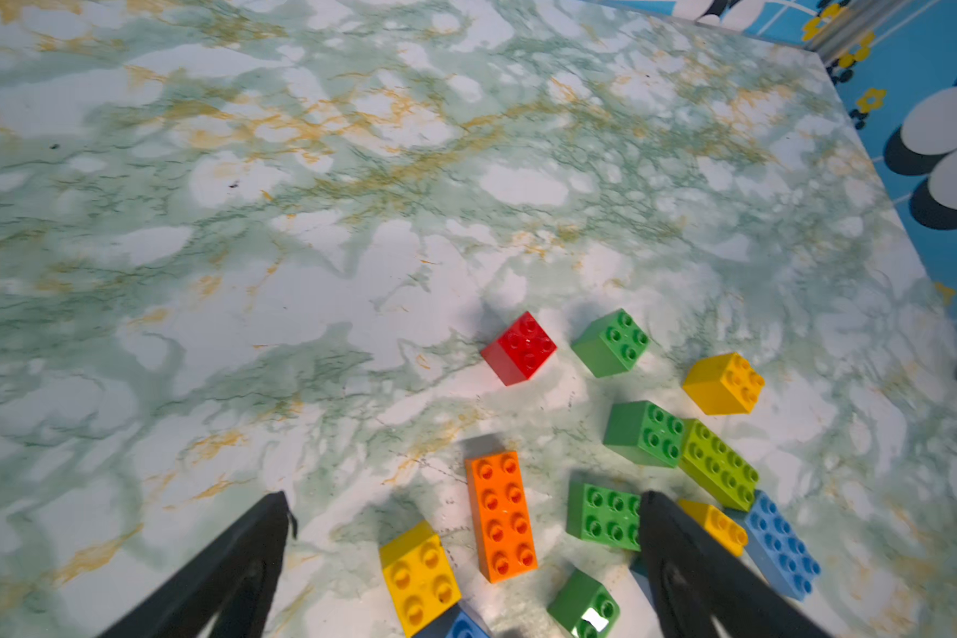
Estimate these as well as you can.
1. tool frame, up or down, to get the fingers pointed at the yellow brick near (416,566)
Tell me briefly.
Shift down.
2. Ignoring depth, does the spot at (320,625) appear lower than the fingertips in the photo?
Yes.
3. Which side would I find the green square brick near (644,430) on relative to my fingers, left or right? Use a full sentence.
For alignment with the green square brick near (644,430), the direction of travel is right.
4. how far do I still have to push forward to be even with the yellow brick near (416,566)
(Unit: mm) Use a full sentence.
The approach-axis offset between the TCP and the yellow brick near (416,566) is 49 mm.
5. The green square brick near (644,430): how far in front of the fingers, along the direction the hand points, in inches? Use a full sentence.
Along the gripper's pointing direction, the green square brick near (644,430) lies ahead of the fingertips by 4.8 in.
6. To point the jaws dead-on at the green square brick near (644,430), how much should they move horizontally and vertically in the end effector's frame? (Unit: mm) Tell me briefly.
Go 127 mm right and 94 mm down.
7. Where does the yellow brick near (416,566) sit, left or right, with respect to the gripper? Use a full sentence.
Horizontally, the yellow brick near (416,566) is offset from the gripper to the left.
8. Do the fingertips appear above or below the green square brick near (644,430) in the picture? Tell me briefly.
The fingertips appear below the green square brick near (644,430) in the picture.
